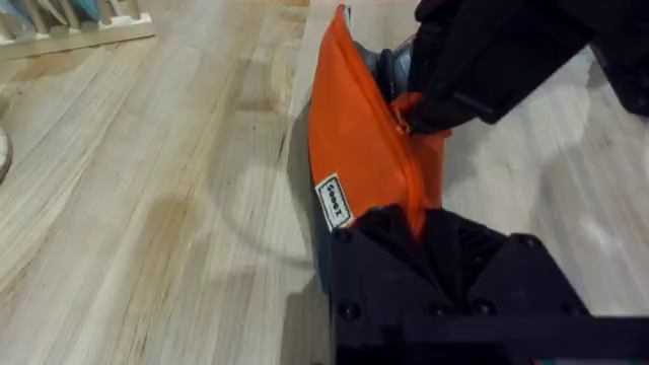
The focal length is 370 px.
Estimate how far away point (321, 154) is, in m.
0.257
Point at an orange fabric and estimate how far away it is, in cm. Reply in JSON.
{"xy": [363, 148], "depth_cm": 22.8}
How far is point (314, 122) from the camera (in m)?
0.267
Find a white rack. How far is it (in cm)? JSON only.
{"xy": [125, 24], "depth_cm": 34.1}
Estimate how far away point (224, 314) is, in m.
0.230
